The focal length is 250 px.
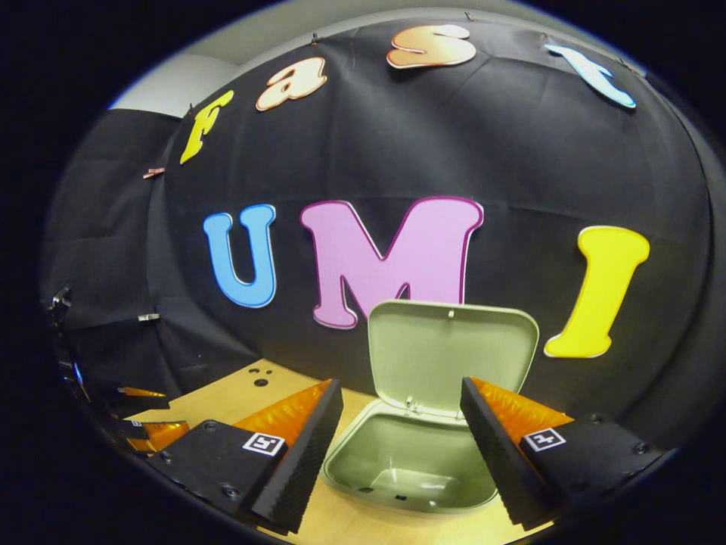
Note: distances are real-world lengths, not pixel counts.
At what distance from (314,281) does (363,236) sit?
167mm

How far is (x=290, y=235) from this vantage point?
51.1 centimetres

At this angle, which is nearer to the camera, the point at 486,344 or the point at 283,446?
the point at 283,446

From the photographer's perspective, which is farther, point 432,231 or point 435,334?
point 432,231

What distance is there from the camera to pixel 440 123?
325 mm

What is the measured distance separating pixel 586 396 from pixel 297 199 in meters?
0.856

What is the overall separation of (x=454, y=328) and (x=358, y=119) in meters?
0.446

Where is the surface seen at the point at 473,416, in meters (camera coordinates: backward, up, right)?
(-0.098, -0.088, 0.056)

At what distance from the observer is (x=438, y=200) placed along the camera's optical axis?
1.184ft

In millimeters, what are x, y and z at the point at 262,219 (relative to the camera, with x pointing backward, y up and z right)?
(-525, 139, -240)

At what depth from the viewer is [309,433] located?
0.080 m

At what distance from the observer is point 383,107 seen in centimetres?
35.9

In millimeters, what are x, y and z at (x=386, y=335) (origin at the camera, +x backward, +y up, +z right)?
(-264, -80, 25)

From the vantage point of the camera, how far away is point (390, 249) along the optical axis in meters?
0.418

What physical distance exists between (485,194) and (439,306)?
9.13 inches

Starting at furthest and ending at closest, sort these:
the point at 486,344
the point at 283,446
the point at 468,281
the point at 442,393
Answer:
the point at 468,281 > the point at 442,393 > the point at 486,344 > the point at 283,446

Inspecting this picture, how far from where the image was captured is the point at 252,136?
49.1 cm

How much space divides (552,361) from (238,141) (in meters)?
0.956

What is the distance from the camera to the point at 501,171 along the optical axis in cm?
30.4

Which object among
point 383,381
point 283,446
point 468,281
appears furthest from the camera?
point 468,281

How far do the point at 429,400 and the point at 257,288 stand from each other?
0.512m

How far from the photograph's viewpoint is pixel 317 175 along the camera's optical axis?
17.69 inches
